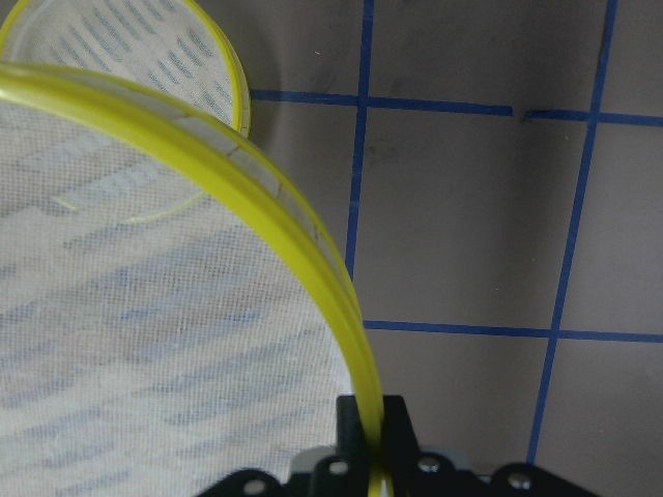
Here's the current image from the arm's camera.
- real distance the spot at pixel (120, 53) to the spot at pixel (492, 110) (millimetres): 358
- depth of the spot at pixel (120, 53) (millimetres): 434
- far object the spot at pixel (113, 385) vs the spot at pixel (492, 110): spot at pixel (492, 110)
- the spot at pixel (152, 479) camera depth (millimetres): 177
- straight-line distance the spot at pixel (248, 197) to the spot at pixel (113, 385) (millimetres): 101
